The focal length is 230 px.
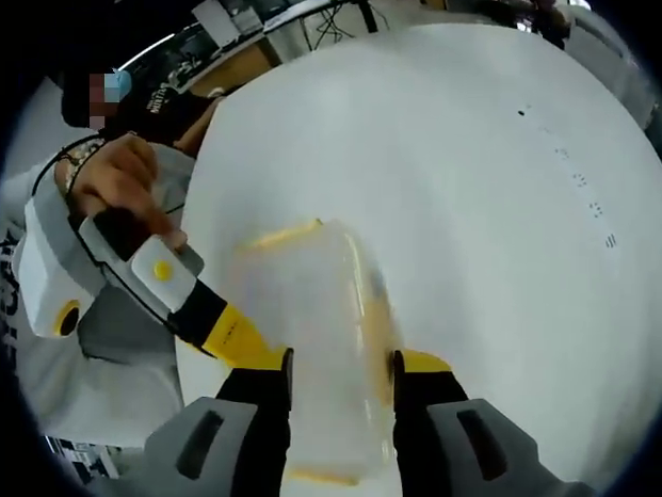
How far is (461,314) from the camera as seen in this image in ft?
0.518

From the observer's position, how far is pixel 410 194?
0.688 feet

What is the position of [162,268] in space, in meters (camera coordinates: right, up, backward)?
(-0.073, -0.008, -0.077)

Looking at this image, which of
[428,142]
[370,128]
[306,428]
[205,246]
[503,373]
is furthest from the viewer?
[205,246]

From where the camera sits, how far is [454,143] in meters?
0.211

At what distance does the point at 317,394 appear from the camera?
0.175m

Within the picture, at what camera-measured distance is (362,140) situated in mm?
256

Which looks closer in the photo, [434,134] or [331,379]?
[331,379]

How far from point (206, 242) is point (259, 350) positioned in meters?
0.248

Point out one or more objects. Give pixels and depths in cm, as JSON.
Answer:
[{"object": "container", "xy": [313, 343], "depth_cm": 19.1}]

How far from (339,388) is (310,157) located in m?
0.264

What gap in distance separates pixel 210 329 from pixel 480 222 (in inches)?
8.69

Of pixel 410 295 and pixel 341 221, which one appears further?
pixel 341 221

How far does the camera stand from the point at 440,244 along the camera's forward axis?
0.183 metres

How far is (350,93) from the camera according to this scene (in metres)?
0.306

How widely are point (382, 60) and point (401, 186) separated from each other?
33.1 cm

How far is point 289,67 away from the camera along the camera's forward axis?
44.7 cm

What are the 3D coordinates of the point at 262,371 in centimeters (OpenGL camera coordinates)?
(-2.9, -5.2, -8.2)
